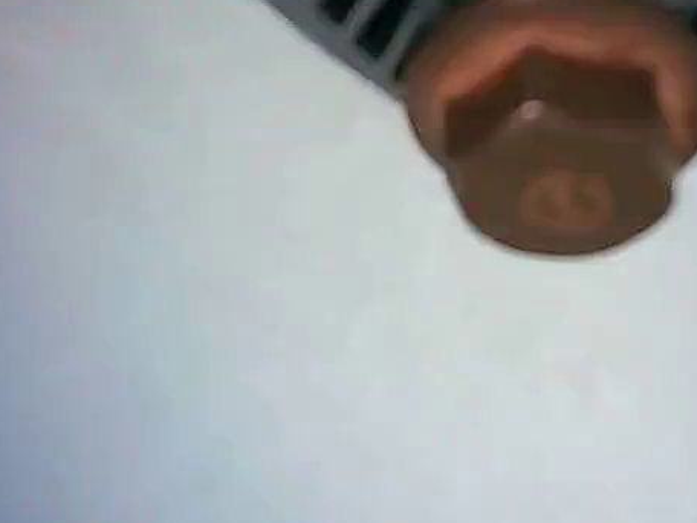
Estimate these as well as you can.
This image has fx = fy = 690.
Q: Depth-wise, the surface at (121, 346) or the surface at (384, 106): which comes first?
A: the surface at (384, 106)
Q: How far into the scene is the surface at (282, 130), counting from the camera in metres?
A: 0.24 m
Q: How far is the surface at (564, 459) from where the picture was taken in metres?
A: 0.26 m
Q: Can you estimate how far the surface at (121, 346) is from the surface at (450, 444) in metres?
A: 0.13 m
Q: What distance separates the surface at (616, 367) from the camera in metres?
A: 0.24 m
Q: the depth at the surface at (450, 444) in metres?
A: 0.26 m
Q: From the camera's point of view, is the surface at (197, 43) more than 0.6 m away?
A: nope
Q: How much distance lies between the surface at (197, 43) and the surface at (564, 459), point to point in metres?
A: 0.20 m
